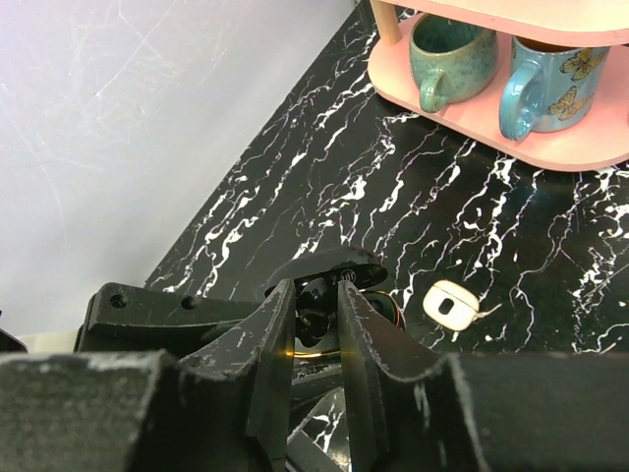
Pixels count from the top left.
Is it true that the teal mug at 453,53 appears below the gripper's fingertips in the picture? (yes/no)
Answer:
No.
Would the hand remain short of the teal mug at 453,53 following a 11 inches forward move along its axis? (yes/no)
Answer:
yes
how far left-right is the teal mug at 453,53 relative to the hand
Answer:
Just about 6.1 inches right.
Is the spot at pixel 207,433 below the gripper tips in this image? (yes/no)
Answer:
Yes.
